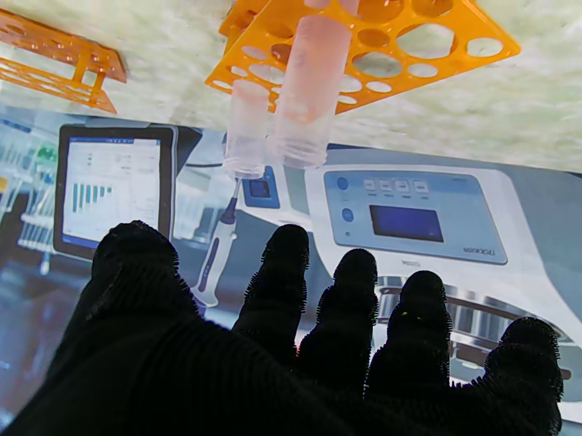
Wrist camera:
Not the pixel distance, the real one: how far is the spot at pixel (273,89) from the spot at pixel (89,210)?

86.6 cm.

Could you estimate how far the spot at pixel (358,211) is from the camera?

68.3 cm.

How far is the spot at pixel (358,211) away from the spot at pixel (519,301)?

33.9 cm.

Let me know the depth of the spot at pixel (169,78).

43.8 cm.

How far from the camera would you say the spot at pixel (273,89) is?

25.7 cm.

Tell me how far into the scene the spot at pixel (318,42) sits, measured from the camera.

16.2 cm.

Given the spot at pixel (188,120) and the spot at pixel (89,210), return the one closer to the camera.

The spot at pixel (188,120).

